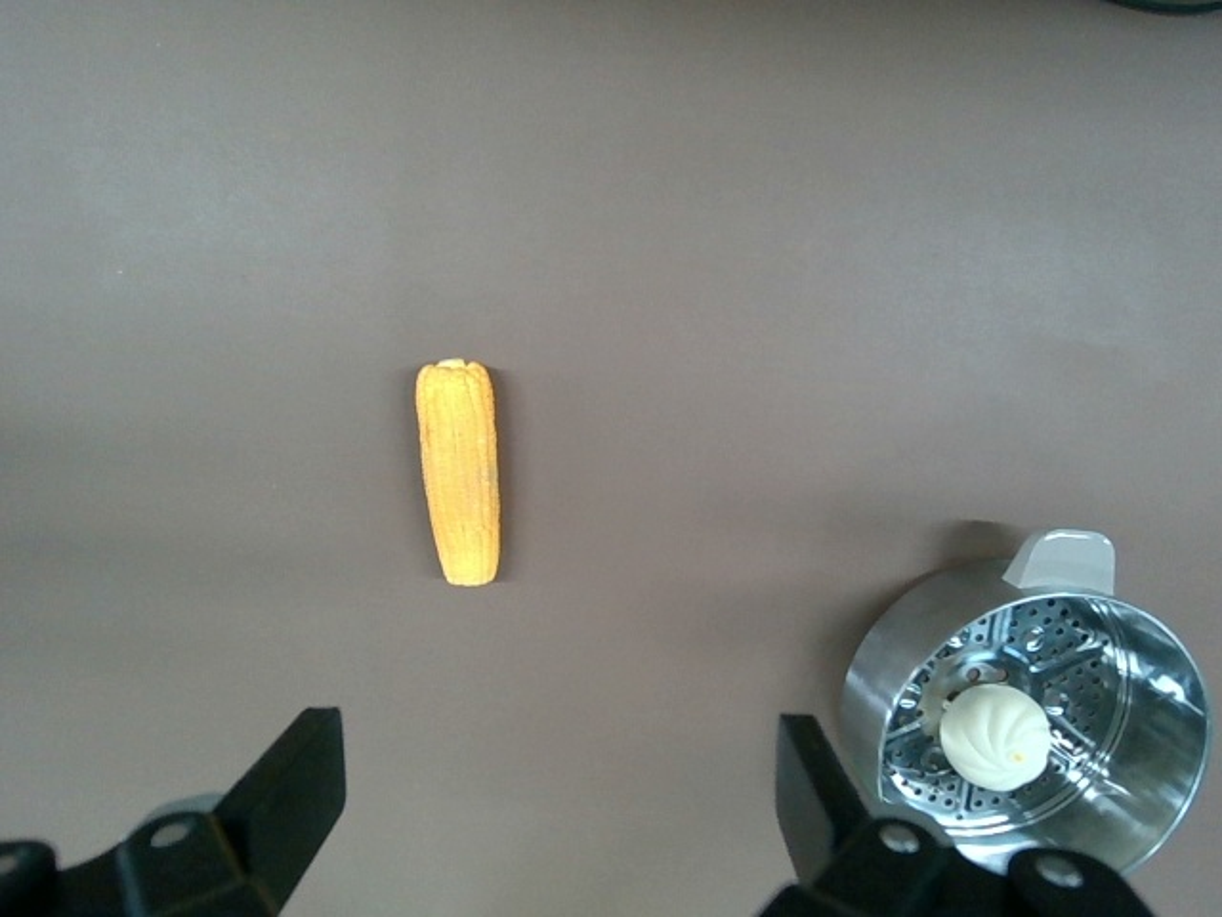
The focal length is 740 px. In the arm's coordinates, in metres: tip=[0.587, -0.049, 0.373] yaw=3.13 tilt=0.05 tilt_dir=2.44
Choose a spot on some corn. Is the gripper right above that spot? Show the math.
Corn: pixel (455, 415)
Spot straight below the gripper: (573, 467)
Gap right in the image: about -0.075 m
Gap up in the image: about 0.042 m
Image right, in the arm's axes = (cos(yaw), sin(yaw)) = (cos(3.13), sin(3.13)) = (-1.000, 0.012)
Image up, in the arm's axes = (-sin(yaw), cos(yaw)) = (-0.012, -1.000)
Move = gap right * image right + gap up * image up = -0.075 * (-1.000, 0.012) + 0.042 * (-0.012, -1.000) = (0.074, -0.043) m
Goal = tip + move = (0.587, -0.049) + (0.074, -0.043) = (0.661, -0.092) m
Distance to move = sqrt(0.074^2 + (-0.043)^2) = 0.086 m
Lined up (within 0.02 m)? 0.086 >= 0.02, so no
